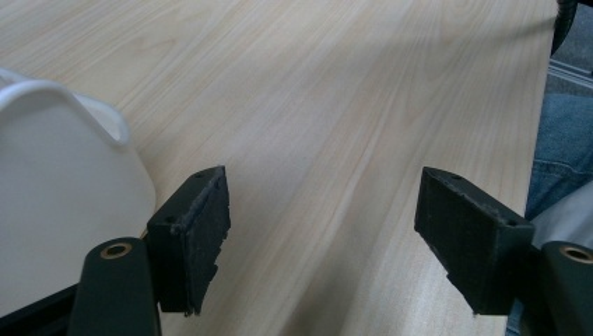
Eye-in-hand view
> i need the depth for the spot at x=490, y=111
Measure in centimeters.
18.8 cm.
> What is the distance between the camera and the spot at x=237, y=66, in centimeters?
20.1 cm.
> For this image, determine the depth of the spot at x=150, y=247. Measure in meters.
0.067 m.
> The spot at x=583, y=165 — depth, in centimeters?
26.6 cm.
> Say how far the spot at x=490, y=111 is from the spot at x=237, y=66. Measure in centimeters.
16.4 cm.
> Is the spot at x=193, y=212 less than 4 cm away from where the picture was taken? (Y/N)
N.
